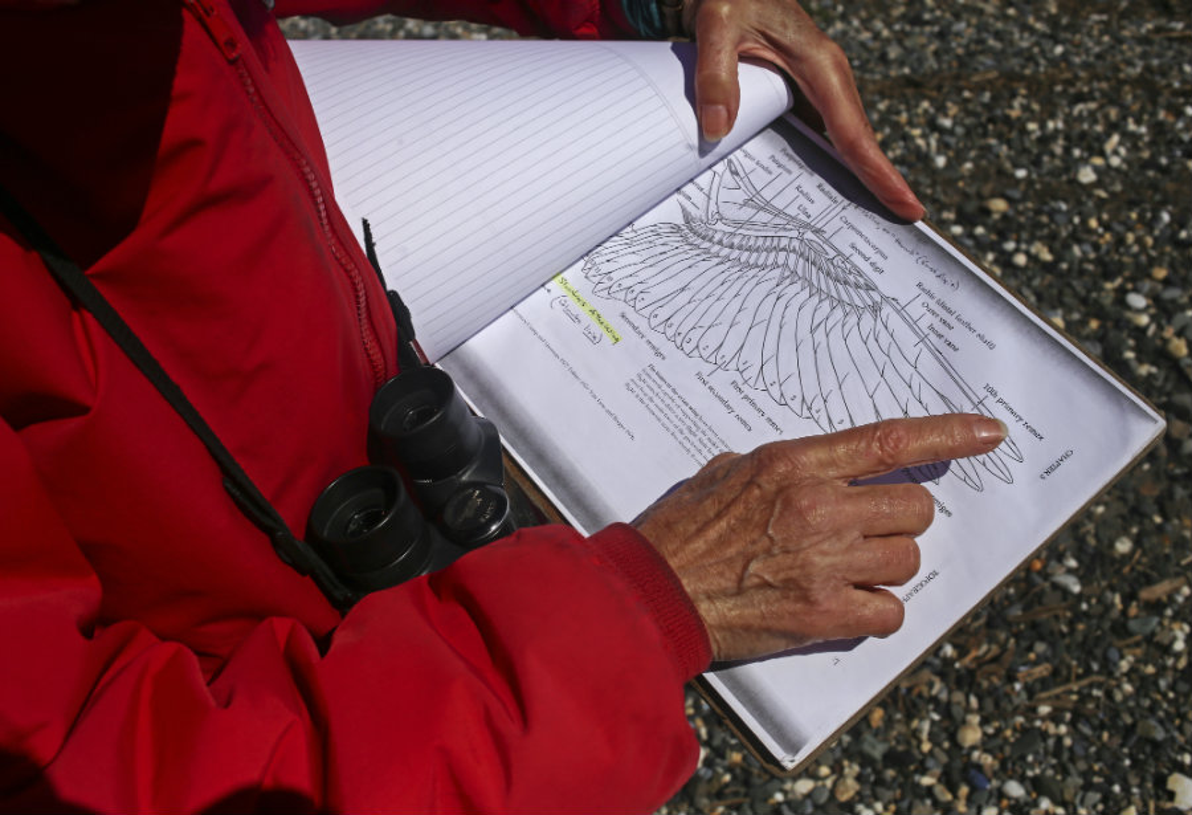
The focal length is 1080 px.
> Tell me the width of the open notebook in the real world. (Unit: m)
0.217 meters.
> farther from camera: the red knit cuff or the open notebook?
The open notebook.
